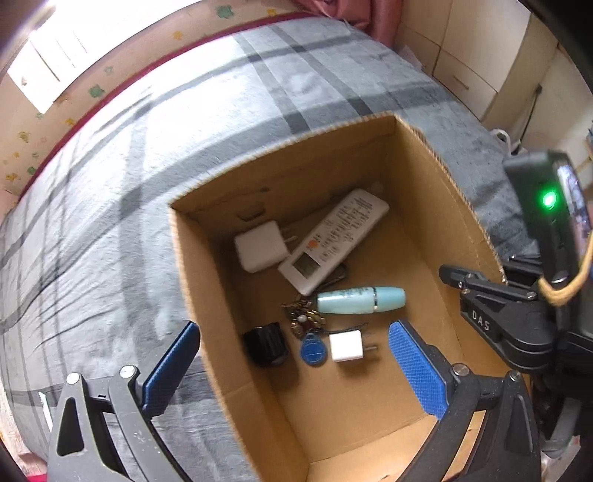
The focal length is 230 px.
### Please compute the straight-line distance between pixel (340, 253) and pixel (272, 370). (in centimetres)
14.2

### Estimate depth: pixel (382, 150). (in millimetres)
204

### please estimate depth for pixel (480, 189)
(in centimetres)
24.2

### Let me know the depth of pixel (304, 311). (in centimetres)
23.0

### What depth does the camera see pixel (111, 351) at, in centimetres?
24.9

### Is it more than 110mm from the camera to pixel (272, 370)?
Yes.

